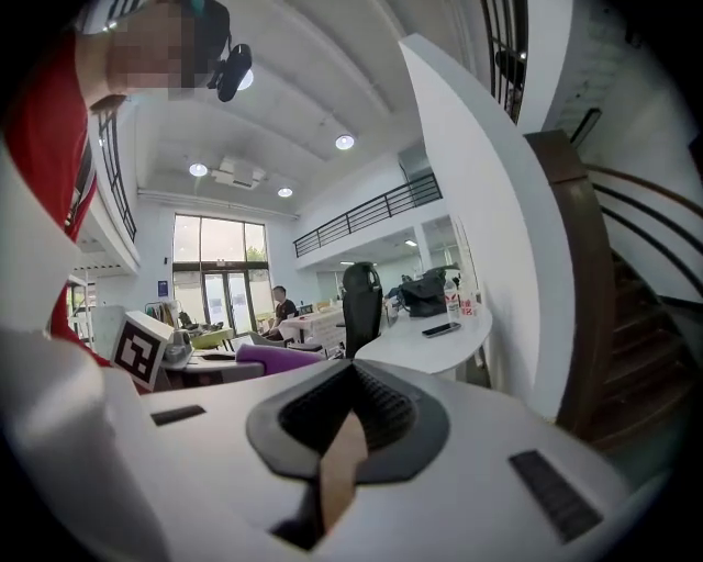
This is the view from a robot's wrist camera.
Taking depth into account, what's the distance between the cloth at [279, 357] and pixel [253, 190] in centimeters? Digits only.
684
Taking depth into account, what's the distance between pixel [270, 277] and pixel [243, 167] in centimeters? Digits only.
372
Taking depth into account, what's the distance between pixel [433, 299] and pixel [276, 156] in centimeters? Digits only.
578
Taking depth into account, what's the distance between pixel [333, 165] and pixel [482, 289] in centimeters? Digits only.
593
